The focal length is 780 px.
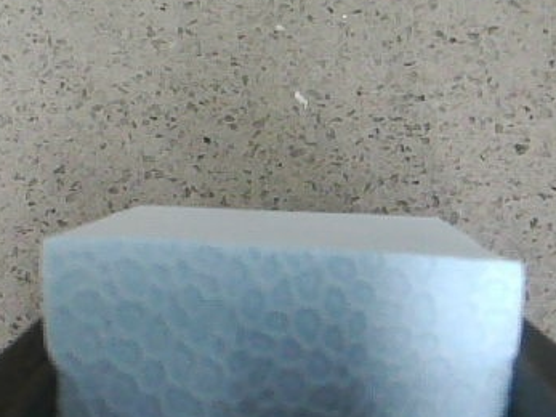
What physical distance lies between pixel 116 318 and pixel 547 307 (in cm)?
15.1

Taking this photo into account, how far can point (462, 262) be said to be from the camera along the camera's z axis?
0.10m

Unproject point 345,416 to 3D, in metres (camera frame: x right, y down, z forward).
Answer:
(0.008, 0.025, 0.096)

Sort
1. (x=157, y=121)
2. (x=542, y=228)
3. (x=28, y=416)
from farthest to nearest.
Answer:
(x=157, y=121) → (x=542, y=228) → (x=28, y=416)

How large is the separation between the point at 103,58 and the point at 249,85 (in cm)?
5.1

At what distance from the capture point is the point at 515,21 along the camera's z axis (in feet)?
0.75

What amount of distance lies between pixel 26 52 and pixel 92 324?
0.627 ft

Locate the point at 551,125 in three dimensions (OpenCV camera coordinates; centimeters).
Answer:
(7.7, -2.3, 22.2)

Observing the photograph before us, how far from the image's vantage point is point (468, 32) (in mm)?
232

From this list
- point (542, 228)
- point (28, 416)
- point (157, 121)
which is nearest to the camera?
point (28, 416)

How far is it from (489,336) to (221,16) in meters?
0.18

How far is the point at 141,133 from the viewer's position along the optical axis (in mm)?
250

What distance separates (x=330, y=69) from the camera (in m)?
0.24

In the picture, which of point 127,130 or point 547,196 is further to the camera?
point 127,130

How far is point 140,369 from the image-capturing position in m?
0.10

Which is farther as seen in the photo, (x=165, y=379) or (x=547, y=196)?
(x=547, y=196)

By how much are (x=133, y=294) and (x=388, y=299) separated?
1.21 inches

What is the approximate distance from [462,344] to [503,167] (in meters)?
0.14

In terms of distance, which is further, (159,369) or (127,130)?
(127,130)

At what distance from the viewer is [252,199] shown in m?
0.24

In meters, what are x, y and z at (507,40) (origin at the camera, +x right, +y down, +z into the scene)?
(0.067, -0.049, 0.229)

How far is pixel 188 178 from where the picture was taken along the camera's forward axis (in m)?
0.24

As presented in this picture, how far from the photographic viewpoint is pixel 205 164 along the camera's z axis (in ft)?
0.80
